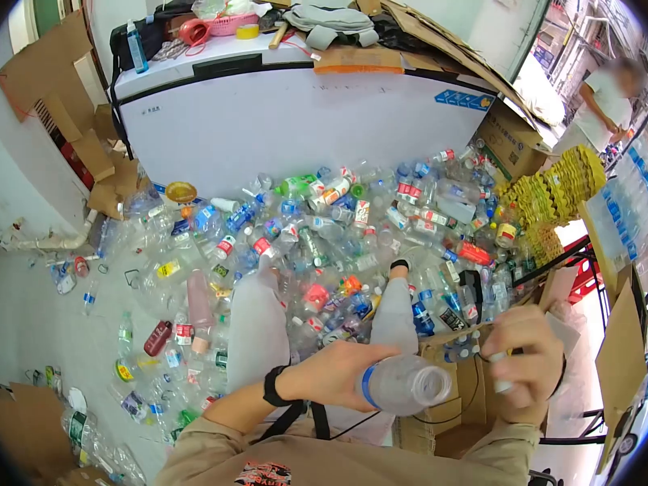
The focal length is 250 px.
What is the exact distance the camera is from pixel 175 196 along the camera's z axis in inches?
42.67

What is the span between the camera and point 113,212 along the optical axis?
1117 millimetres

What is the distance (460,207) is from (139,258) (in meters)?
1.731

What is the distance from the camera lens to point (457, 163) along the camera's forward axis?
131.2cm

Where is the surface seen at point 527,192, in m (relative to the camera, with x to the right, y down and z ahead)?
(1.195, -0.282, 1.073)

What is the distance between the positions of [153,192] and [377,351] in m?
1.380

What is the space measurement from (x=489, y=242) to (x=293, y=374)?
1211 millimetres

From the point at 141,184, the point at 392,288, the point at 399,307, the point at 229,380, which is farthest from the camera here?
the point at 141,184

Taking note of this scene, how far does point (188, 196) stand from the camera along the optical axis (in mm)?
1091

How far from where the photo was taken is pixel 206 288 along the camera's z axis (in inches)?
38.10

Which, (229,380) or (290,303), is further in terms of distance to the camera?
(290,303)

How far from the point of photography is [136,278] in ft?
3.098

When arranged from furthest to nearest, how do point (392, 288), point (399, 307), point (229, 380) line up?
1. point (392, 288)
2. point (399, 307)
3. point (229, 380)

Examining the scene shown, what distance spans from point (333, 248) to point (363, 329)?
1.157 ft

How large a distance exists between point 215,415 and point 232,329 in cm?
24.7

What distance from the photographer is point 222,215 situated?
44.46 inches

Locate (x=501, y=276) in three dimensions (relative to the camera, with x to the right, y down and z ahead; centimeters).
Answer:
(100.9, 20.0, 114.5)

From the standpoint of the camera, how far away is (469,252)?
115.3 centimetres

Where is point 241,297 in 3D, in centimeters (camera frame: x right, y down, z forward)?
(-19.0, 12.7, 54.6)

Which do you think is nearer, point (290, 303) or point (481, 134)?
point (290, 303)

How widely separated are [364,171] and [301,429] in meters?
1.167

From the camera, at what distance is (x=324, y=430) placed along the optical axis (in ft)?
1.470

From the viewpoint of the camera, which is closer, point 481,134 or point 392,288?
point 392,288
